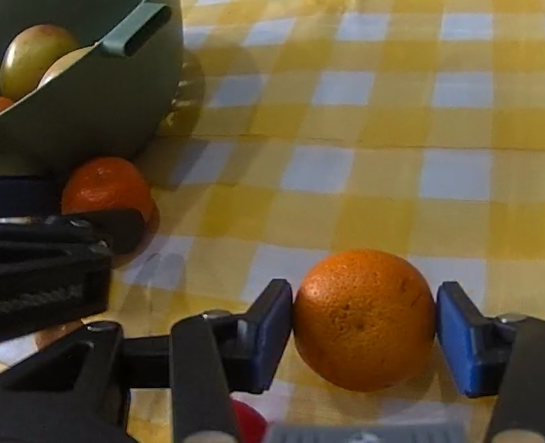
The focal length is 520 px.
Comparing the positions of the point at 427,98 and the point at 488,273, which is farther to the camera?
the point at 427,98

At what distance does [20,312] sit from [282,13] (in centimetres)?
27.2

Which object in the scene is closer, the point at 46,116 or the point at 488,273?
the point at 488,273

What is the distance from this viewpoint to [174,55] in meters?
0.264

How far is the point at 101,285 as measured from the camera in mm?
154

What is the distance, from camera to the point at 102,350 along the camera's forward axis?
0.088 m

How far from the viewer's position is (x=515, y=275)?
17.9cm

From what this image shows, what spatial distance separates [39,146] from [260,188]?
105mm

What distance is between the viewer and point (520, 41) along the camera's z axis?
251 mm

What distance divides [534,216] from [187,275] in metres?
0.146

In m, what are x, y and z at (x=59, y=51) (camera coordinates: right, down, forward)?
(-0.137, -0.101, 0.301)

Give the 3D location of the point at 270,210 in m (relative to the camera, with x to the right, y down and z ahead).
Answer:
(-0.001, -0.005, 0.233)

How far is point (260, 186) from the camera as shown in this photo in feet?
0.798

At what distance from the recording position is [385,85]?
0.853ft

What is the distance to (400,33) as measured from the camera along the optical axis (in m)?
0.284

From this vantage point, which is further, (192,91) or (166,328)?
(192,91)

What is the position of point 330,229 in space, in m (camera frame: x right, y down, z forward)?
(0.024, 0.003, 0.218)

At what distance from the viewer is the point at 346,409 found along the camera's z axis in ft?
0.564

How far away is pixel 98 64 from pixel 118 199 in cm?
5.9

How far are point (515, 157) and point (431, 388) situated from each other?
10.8 cm

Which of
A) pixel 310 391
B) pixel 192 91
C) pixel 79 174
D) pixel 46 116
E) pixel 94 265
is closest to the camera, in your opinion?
pixel 94 265

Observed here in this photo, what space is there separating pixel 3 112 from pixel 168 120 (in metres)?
0.113

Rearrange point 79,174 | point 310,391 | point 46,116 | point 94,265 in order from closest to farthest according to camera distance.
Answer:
point 94,265
point 310,391
point 46,116
point 79,174
